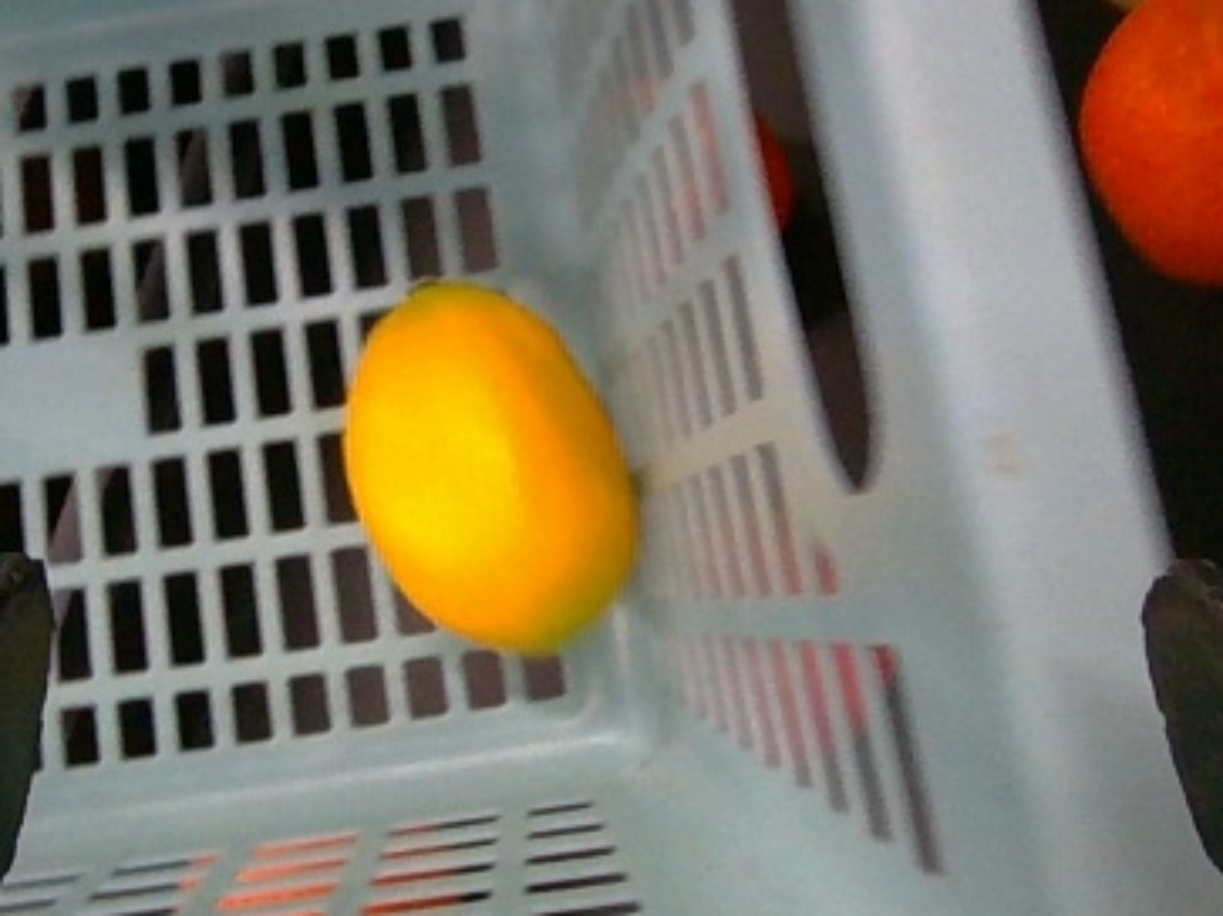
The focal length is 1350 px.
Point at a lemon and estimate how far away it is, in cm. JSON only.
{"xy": [486, 463], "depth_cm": 28.2}
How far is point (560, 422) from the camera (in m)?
0.289
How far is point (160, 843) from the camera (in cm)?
31.8
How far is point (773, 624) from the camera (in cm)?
21.8
